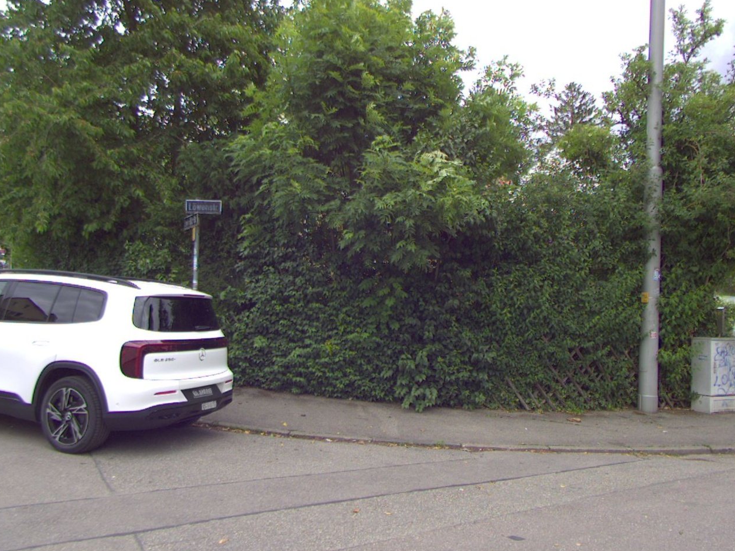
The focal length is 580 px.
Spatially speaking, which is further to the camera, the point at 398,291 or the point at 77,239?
the point at 77,239

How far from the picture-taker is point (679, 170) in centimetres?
910

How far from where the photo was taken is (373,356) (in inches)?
337

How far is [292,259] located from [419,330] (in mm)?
2162

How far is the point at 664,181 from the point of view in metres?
9.19

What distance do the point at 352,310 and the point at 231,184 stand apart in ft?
9.81

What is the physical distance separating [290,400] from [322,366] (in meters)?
0.92

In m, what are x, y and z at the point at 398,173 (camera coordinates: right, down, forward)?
(0.40, -1.29, 7.74)

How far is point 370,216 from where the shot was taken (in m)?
7.79

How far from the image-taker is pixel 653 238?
8.92 m

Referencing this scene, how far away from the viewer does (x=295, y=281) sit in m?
8.51

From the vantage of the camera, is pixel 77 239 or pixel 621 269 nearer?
pixel 621 269

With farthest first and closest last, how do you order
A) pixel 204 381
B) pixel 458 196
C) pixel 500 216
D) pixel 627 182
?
pixel 627 182 → pixel 500 216 → pixel 458 196 → pixel 204 381

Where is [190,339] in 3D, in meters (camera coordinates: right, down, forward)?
(-1.81, 0.63, 5.77)

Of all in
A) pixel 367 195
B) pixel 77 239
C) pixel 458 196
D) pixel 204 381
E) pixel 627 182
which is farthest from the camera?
pixel 77 239

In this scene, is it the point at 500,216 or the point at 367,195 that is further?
the point at 500,216

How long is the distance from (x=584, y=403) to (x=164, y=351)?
6132 millimetres

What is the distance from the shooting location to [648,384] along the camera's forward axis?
876cm

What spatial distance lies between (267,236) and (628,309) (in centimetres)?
554

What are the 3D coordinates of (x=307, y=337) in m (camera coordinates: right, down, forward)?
(-0.90, 0.89, 8.53)

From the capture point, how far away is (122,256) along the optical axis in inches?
382

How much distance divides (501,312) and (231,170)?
481cm

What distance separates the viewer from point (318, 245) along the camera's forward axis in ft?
28.7
